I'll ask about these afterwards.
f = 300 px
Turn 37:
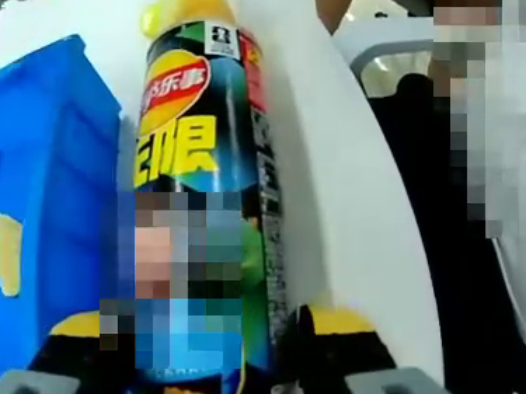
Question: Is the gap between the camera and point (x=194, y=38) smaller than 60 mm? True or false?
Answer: false

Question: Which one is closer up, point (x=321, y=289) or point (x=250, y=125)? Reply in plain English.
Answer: Point (x=250, y=125) is in front.

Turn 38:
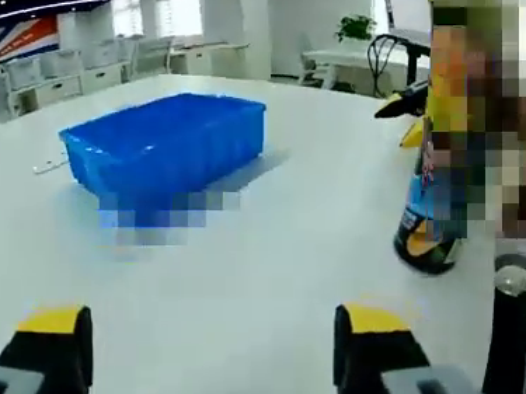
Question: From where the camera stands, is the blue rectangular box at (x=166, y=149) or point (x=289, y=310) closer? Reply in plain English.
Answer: Point (x=289, y=310), it seems.

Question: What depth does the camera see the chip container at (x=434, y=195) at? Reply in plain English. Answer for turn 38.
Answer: Maybe 191 mm.

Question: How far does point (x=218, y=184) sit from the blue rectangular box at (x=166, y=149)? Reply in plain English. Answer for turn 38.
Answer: It's about 90 mm.

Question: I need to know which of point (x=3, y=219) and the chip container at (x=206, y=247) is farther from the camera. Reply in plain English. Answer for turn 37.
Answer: Point (x=3, y=219) is the more distant one.

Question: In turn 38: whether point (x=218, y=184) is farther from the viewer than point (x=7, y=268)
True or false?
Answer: true

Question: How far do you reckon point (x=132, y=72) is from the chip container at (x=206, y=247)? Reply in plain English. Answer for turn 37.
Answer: 191 mm

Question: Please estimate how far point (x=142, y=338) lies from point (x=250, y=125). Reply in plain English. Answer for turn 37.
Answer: It's about 86 mm.

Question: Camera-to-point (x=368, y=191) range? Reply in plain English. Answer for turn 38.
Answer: Depth: 331 mm.

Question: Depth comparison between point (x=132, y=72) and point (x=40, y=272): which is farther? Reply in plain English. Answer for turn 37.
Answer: Point (x=132, y=72) lies farther out.

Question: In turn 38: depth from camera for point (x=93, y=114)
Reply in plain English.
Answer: Looks like 635 mm.

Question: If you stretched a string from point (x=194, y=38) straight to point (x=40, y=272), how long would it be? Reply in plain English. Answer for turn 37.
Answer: Roughly 122 mm.

